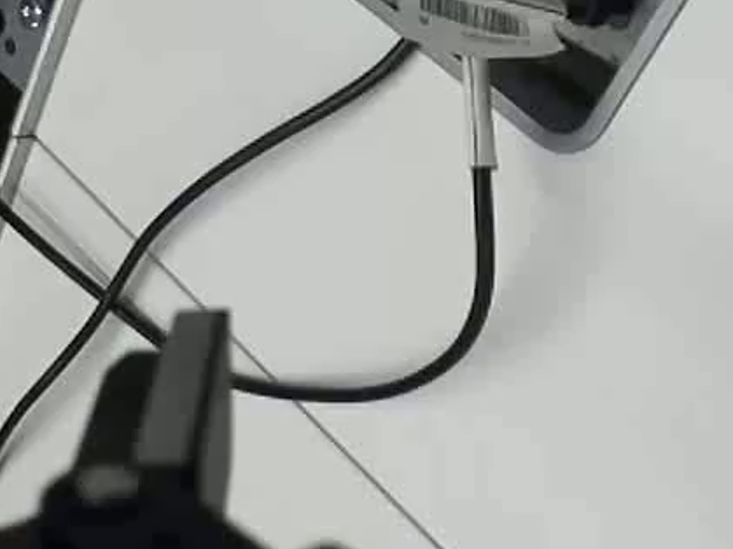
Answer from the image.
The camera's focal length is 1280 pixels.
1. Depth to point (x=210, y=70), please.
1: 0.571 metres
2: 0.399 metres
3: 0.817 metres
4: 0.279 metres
1
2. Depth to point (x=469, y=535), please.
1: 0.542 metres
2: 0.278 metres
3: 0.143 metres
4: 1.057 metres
1
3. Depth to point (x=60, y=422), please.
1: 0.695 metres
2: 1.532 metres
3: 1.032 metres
1
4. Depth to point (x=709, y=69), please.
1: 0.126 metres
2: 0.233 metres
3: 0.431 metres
3
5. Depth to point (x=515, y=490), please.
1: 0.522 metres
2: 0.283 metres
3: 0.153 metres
1
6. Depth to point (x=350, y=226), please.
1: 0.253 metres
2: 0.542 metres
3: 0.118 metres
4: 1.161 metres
2
